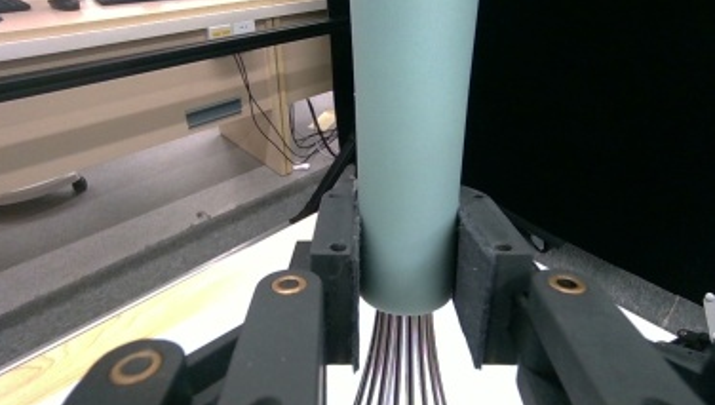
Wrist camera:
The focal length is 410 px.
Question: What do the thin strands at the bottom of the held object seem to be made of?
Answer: Shiny metal

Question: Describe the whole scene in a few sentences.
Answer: A dark gripper holds a pale green cylindrical handle with several thin metal wires coming out of its lower end, like a whisk. Below it is a white and light wood surface. In the background there is a beige desk with cables underneath, a grey floor and a large black area on the right.

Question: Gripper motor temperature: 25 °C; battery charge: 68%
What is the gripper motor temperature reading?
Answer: The gripper motor temperature is 25 °C.

Question: What is the depth value of the point at <309, 126>? Round it.
Answer: 7 feet

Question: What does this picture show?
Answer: It shows a gripper holding a whisk-like utensil with a pale green handle above a light-coloured surface in a room with a desk.

